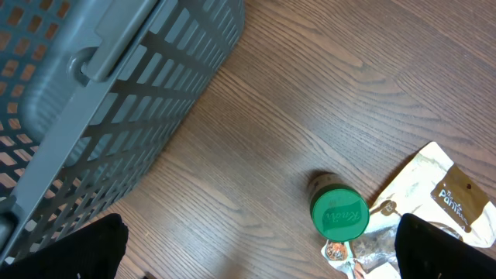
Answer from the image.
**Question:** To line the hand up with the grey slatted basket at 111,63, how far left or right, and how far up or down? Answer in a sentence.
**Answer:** Move 0.075 m left and 0.050 m up to align with the grey slatted basket at 111,63.

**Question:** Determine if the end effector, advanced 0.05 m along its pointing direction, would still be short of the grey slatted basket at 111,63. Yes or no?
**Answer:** Yes

